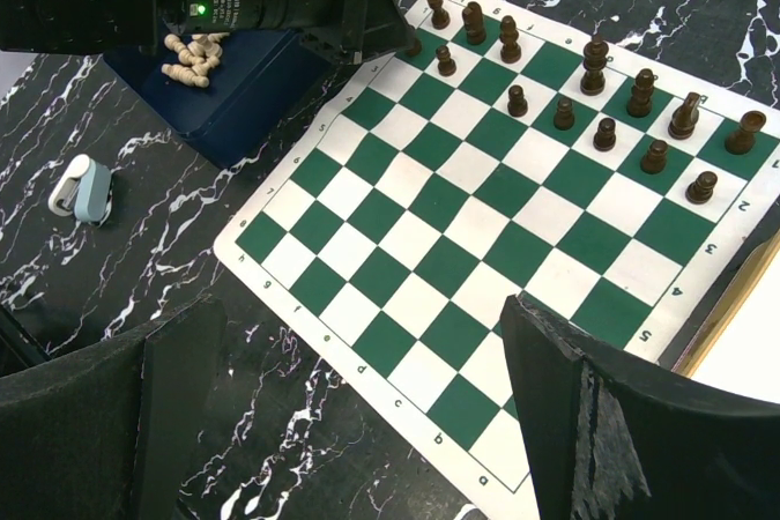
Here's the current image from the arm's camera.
**Question:** How far sideways must you move the gripper to be aligned with the board seen at x=437, y=207?
**Answer:** Right: 5.1 centimetres

**Question:** how much to nudge the hand left or right for the dark blue shallow box seen at x=223, y=116
**Answer:** Left: 12.9 centimetres

**Question:** Can you confirm the dark pawn seen at x=740, y=141 lies to the right of the end effector? Answer yes or no.
**Answer:** Yes

**Question:** how far in front of the tool tip is the board seen at x=437, y=207, along the approach
**Answer:** 19.4 centimetres

**Question:** How far into the scene is the dark blue shallow box seen at x=223, y=116, counting from the camera?
**Answer:** 43.3 centimetres

